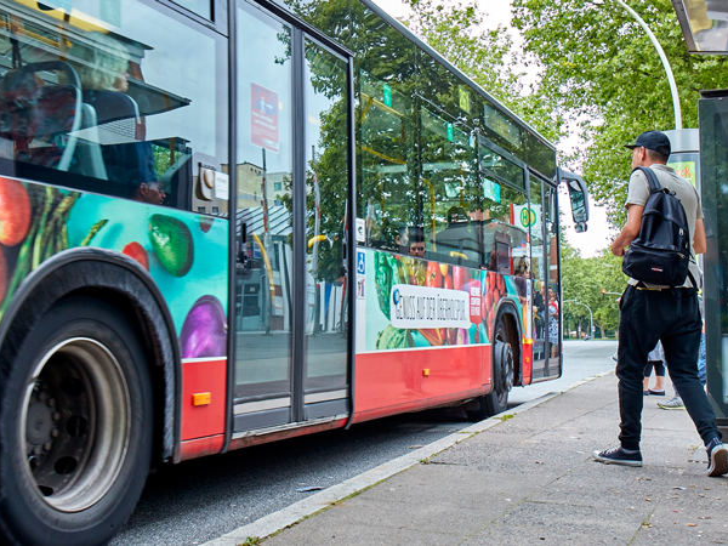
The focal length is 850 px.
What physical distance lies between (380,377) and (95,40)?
3.62 meters

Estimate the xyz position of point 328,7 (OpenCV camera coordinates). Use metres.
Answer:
(-0.25, -1.87, 5.98)

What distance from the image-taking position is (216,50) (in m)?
4.60

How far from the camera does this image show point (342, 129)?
6160 millimetres

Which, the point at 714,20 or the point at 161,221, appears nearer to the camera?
the point at 161,221

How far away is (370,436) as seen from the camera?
812cm

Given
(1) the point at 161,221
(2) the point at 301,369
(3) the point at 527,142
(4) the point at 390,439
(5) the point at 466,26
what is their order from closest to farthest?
1. (1) the point at 161,221
2. (2) the point at 301,369
3. (4) the point at 390,439
4. (3) the point at 527,142
5. (5) the point at 466,26

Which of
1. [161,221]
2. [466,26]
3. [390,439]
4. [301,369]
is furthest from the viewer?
[466,26]

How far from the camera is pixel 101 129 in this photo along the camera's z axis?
3.74 m

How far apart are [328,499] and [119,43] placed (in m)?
2.53

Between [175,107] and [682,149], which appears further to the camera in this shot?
[682,149]

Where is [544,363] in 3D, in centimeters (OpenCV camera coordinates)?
(240, 121, 1146)

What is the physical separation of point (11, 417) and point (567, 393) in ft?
31.0

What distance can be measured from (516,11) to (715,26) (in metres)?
22.8

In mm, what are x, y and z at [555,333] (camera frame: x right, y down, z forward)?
(2671, 841, 12046)

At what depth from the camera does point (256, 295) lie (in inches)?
192

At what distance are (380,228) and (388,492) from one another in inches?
98.4

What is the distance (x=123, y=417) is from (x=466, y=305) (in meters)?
5.14

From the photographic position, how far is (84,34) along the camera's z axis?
12.1 feet

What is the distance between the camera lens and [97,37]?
376 centimetres

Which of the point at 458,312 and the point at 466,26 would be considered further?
the point at 466,26

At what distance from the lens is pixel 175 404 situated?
4.06m

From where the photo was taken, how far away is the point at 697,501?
4.54 m
